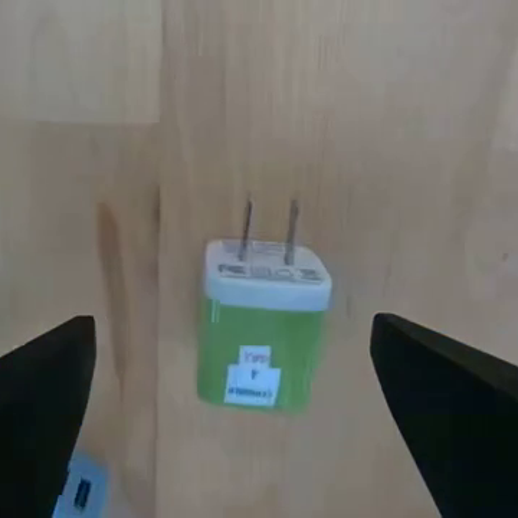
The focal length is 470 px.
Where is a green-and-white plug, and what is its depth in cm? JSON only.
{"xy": [262, 338], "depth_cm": 11.8}
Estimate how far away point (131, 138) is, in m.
0.133
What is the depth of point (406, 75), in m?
0.127
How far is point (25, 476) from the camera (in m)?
0.073
